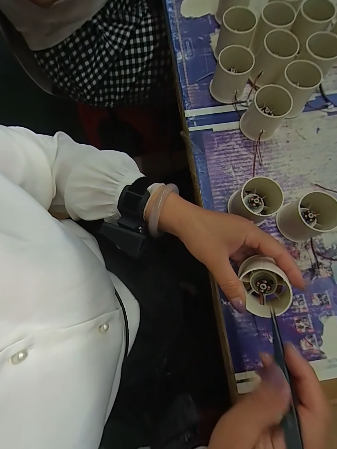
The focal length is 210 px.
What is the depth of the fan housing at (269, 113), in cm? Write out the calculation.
Endpoints: (284, 87), (248, 138)
True span ~ 9.0 cm
Apparent span = sqrt((284 - 248)**2 + (138 - 87)**2) = 62 px
Depth = focal length * true span / apparent span = 210 * 9.0 / 62 = 30.5 cm
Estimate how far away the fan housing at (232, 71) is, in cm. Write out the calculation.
Endpoints: (242, 45), (219, 102)
True span ~ 9.1 cm
Apparent span = sqrt((242 - 219)**2 + (102 - 45)**2) = 61 px
Depth = focal length * true span / apparent span = 210 * 9.1 / 61 = 31.3 cm
